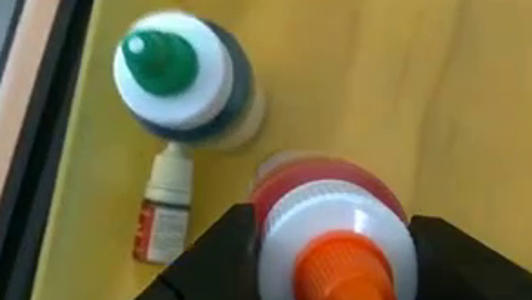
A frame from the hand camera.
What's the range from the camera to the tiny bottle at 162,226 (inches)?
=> 8.4 in from the camera.
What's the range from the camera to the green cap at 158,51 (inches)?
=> 5.1 in from the camera.
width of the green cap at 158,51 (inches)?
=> I'd estimate 0.6 in.
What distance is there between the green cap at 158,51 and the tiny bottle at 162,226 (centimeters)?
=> Looks like 10.1 cm.
